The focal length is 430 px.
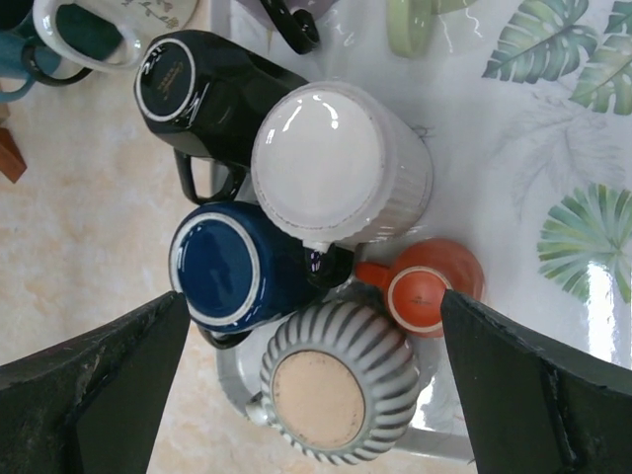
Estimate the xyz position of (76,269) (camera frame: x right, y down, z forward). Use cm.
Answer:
(-25.2, 3.4, 45.3)

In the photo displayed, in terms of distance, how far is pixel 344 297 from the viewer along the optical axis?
12.29 inches

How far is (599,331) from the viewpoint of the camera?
25.3 cm

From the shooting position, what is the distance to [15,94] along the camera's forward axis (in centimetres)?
40.9

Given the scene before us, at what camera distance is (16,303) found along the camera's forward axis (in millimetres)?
496

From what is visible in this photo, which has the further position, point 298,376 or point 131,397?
point 298,376

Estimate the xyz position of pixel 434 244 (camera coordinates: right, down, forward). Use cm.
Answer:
(7.5, 0.5, 27.1)

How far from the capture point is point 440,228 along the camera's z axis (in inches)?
11.41

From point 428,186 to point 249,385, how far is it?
22.0 centimetres

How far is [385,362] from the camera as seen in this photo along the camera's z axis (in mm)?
241

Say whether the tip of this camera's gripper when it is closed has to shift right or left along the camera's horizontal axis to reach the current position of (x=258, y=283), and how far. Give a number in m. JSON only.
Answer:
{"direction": "left", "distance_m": 0.033}

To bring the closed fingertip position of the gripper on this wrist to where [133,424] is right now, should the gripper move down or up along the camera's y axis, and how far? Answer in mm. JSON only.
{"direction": "down", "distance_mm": 25}

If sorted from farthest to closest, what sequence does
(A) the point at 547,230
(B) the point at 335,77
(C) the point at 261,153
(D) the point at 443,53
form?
(B) the point at 335,77 > (D) the point at 443,53 > (A) the point at 547,230 > (C) the point at 261,153

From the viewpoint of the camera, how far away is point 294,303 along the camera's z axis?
28.0 cm

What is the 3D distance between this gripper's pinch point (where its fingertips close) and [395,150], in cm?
9.6

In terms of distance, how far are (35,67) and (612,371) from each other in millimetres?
451

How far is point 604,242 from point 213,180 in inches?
11.23

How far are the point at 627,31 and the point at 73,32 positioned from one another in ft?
1.401

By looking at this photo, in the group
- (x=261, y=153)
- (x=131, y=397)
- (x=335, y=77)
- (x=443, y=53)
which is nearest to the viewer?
(x=131, y=397)

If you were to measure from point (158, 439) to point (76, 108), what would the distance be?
34.7cm

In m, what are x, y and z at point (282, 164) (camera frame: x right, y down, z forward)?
(-0.017, -0.039, 0.229)

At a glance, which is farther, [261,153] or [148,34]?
[148,34]

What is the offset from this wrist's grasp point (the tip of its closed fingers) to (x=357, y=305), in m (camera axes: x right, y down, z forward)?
(0.027, 0.022, 0.119)

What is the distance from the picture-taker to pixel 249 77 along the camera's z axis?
25.3 centimetres

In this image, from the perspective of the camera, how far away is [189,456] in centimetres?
39.2

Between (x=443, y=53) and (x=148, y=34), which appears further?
(x=148, y=34)

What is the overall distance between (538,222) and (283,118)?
0.560 feet
